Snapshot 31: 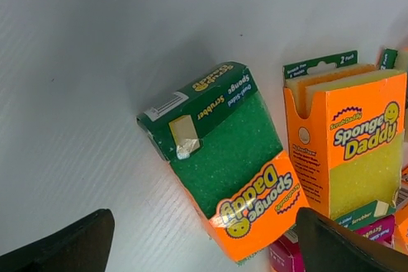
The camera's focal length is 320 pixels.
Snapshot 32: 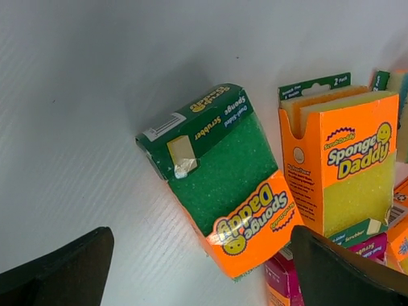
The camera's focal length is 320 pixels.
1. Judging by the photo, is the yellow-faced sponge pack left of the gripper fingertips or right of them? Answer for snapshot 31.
right
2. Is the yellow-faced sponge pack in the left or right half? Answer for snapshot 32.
right
